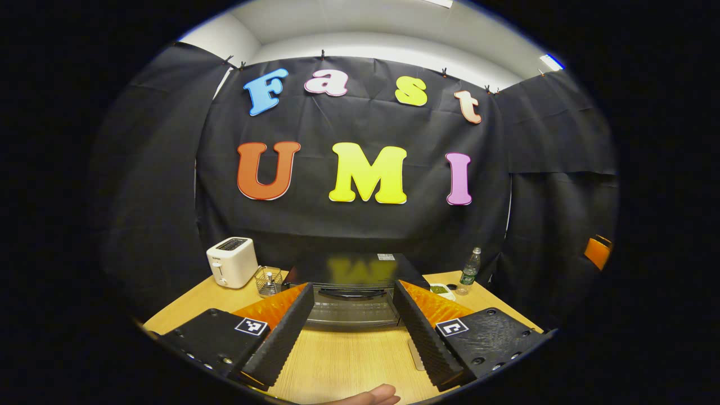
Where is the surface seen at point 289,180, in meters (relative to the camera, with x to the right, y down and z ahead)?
(-0.289, -0.123, 0.721)

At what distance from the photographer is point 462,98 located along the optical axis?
0.759 metres

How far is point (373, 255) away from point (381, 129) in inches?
24.68

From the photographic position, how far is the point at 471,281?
486 millimetres

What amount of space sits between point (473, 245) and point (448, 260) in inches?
7.12

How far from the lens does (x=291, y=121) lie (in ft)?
2.331

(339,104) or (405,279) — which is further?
(339,104)

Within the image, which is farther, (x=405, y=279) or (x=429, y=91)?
(x=429, y=91)

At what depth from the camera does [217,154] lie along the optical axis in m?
0.626

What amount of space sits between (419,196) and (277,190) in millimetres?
626

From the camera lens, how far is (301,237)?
72.7cm

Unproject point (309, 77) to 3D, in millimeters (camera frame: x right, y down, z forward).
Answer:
(-256, -767, 688)

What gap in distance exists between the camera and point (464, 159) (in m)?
0.758

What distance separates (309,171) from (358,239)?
393 millimetres

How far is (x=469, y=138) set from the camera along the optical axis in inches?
30.22

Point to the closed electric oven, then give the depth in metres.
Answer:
(351, 292), 0.316 metres

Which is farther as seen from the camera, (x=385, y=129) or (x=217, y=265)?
(x=385, y=129)

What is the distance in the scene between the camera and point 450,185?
764 millimetres
